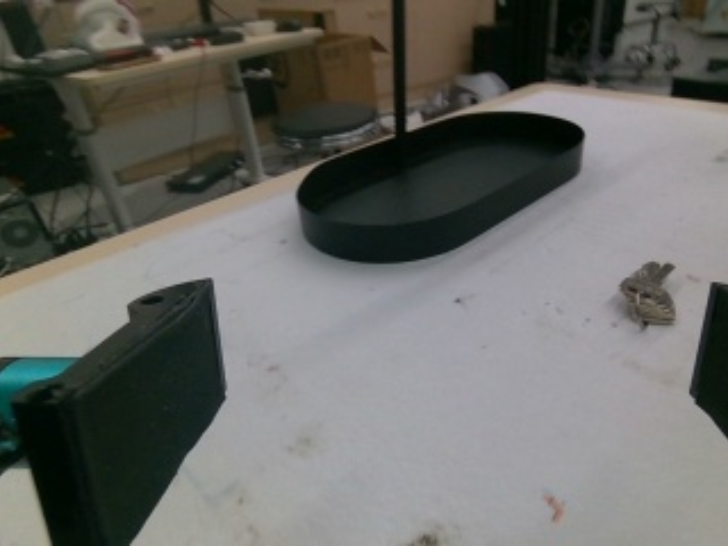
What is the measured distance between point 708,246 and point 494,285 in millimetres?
158

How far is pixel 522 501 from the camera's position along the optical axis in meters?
0.17

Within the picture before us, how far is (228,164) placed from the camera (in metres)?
2.08

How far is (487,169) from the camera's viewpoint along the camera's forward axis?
47.9 centimetres

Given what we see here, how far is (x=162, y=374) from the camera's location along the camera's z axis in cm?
7.1

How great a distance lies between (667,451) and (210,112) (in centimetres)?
217.5

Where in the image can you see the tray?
(442, 214)

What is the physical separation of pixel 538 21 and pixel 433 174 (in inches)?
114.18

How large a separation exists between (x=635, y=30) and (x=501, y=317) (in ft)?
14.75

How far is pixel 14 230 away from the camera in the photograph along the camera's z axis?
1483 mm

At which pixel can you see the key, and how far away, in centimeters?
[649, 296], 26.4 centimeters

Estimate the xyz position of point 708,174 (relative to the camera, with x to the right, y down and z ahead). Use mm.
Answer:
(325, -93, 435)

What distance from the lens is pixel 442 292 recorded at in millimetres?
305

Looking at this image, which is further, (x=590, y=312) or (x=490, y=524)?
(x=590, y=312)

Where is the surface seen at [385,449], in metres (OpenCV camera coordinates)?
(0.009, 0.073, 0.203)

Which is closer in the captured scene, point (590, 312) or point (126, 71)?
point (590, 312)

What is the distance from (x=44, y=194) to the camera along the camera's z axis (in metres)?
2.23

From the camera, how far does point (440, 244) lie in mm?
342

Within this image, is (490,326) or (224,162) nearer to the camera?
(490,326)
